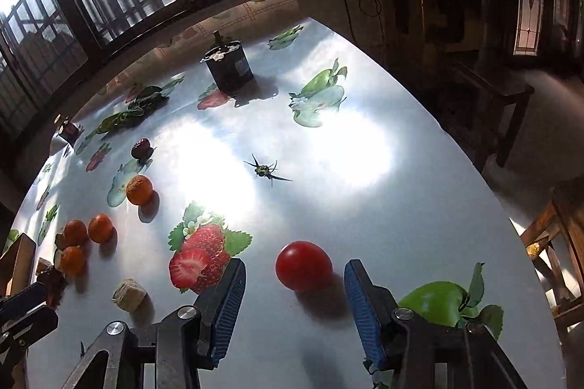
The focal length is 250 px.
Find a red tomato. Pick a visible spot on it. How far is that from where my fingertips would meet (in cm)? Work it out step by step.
Where the fingertips would meet: pixel (295, 268), depth ≈ 12.9 cm
Red tomato: pixel (303, 265), depth ≈ 13.0 cm
Forward = object depth - fingertip depth = 13.0 - 12.9 = 0.1 cm
Right of the fingertips ≈ 0.4 cm
Down from the fingertips ≈ -0.1 cm
Total distance = sqrt(forward^2 + right^2 + down^2) = sqrt(0.1^2 + 0.4^2 + (-0.1)^2) = 0.4 cm
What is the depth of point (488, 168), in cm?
89.0
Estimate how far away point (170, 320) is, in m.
0.070
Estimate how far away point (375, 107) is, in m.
0.189
